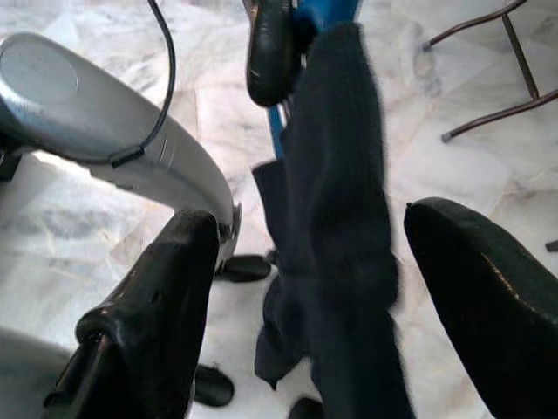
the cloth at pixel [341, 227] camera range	9.2 centimeters
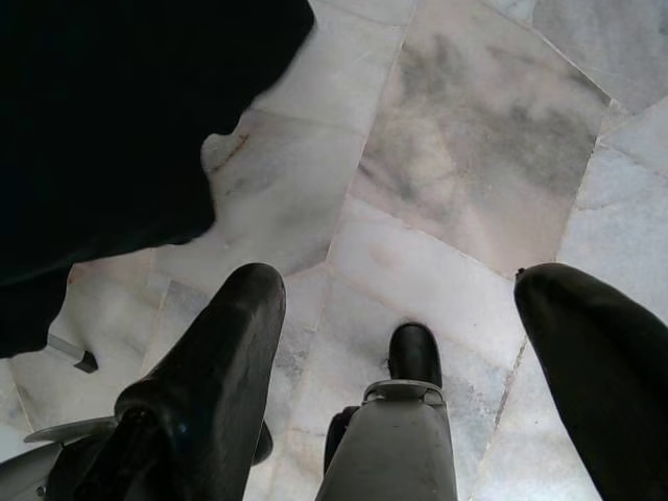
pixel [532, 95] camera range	60.9 centimeters
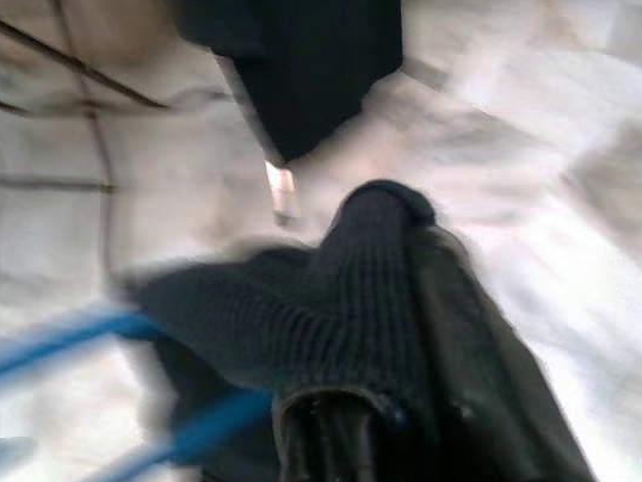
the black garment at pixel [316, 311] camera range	6.2 centimeters
